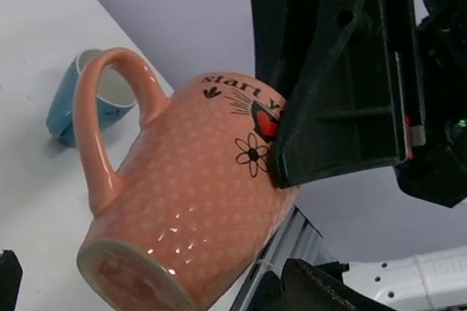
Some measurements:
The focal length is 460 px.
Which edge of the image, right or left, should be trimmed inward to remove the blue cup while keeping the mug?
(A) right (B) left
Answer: (B)
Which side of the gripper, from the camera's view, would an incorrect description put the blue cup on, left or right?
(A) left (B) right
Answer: (B)
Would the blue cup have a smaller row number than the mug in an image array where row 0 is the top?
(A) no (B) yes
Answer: (B)
